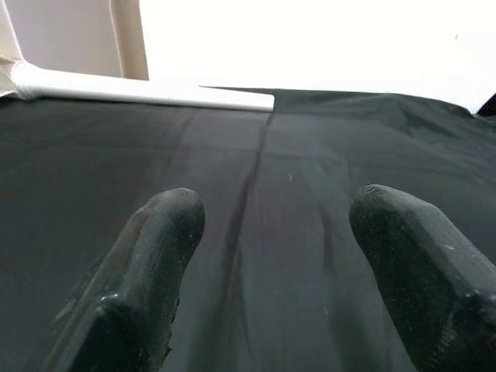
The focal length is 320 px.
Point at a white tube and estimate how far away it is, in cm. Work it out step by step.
Pixel: (35, 81)
Opposite edges: (12, 78), (243, 109)
Span in the image = sqrt((243 - 12)**2 + (109 - 78)**2) = 233 px
Actual span ~ 33.6 cm
Depth = focal length * actual span / span in the image = 320 * 33.6 / 233 = 46.1 cm
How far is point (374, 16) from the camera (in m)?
0.521
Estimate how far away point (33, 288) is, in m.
0.175
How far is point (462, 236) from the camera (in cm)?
6.6
